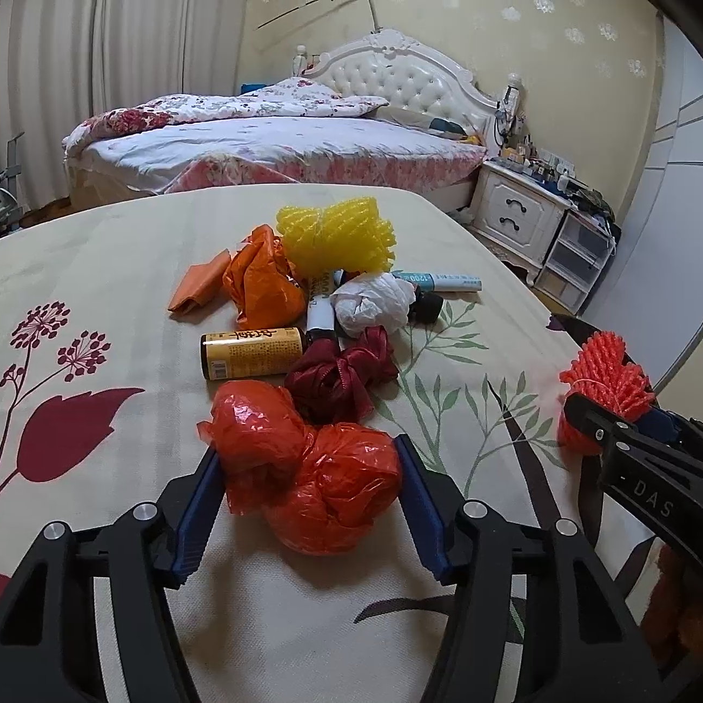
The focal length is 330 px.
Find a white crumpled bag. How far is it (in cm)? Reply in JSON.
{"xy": [372, 303], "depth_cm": 18.3}
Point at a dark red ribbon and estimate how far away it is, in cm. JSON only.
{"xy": [337, 378], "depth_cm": 14.7}
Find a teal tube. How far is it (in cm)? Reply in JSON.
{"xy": [440, 281], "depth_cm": 23.9}
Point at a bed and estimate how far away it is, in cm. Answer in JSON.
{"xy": [278, 146], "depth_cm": 63.0}
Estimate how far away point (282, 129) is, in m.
0.845
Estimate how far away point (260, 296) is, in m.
0.175
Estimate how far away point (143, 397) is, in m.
0.158
